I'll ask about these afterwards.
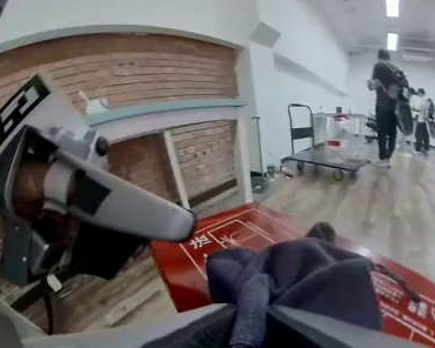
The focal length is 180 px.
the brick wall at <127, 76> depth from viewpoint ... 4 ft
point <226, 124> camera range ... 6 ft
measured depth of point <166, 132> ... 5 ft
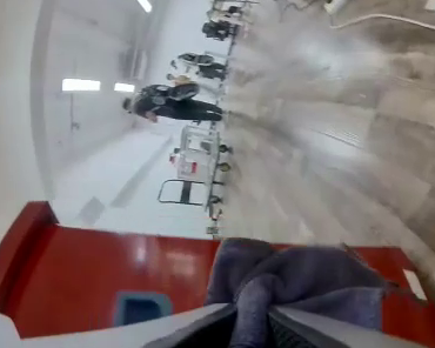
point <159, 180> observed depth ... 11 ft
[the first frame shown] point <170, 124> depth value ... 2 ft
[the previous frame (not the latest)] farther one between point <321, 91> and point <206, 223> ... point <321, 91>
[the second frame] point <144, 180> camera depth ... 11 ft
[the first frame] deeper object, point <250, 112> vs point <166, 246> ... point <250, 112>
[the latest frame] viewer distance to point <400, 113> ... 1 ft
